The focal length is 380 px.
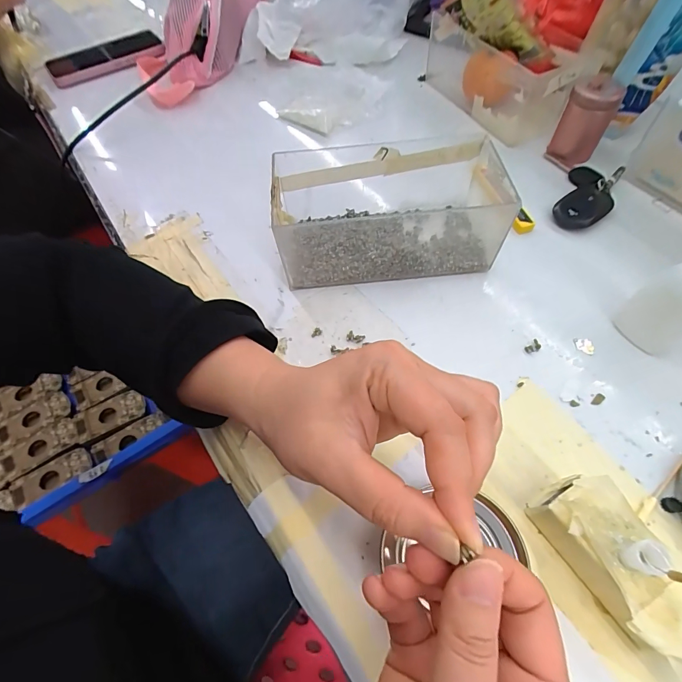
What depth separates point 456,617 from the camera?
0.427ft

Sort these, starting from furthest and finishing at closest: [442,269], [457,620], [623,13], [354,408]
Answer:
[623,13] → [442,269] → [354,408] → [457,620]

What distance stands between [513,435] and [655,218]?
27.1 centimetres

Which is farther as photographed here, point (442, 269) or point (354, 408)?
point (442, 269)

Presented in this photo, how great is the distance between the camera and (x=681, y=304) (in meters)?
0.249

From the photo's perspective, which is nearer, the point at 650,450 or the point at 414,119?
the point at 650,450

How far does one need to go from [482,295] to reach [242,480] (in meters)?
0.232

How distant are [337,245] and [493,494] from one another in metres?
0.219

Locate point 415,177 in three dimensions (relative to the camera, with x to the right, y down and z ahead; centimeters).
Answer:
(6.6, -14.6, 33.8)

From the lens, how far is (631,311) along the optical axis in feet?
0.920

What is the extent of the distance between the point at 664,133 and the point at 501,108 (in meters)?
0.151

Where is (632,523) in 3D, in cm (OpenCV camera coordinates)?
(15.0, 9.4, 19.5)

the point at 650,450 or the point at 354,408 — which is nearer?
the point at 354,408

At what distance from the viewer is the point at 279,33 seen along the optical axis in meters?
0.541

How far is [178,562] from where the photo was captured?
36.4 centimetres

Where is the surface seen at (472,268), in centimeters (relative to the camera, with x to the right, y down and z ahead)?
(11.1, -6.2, 32.2)

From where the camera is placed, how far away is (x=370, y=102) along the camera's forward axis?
18.25 inches

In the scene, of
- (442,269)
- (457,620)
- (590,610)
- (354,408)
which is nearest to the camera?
(457,620)

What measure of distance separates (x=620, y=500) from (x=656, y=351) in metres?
0.143

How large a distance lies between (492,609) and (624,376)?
8.69 inches

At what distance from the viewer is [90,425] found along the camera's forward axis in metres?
0.555

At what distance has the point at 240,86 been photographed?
53.0cm

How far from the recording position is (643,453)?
0.245 meters
